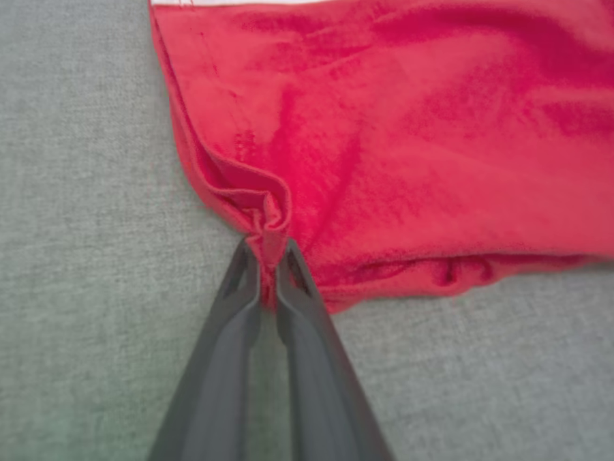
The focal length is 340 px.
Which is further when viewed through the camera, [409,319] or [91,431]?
[409,319]

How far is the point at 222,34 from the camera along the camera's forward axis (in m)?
0.127

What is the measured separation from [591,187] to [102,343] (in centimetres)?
17.1

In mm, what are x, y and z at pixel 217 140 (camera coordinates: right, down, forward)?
(-29, -29, 104)

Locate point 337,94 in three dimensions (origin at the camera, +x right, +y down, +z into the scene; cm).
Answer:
(1.1, -5.1, 12.6)

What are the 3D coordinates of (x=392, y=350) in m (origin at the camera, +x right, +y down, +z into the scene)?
(0.024, 0.034, 0.097)

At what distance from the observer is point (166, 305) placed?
0.293 ft

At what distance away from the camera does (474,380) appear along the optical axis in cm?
9.9

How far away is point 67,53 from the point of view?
0.121 meters

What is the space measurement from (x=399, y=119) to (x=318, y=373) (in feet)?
0.304

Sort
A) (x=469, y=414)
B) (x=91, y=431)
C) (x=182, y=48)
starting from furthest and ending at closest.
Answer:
(x=182, y=48) → (x=469, y=414) → (x=91, y=431)

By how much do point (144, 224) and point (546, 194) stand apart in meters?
0.135

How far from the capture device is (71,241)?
91 millimetres

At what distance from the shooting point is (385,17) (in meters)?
0.137

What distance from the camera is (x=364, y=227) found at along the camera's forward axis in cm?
10.4

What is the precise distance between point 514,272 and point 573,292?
0.074 feet

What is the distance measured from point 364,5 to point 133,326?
14.8cm

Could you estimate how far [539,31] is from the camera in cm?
14.3

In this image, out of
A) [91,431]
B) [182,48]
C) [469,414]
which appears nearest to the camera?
[91,431]

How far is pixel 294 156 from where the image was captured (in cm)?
11.3

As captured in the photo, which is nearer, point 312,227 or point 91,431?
point 91,431

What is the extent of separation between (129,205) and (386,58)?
0.112 metres

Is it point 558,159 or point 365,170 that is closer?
point 365,170
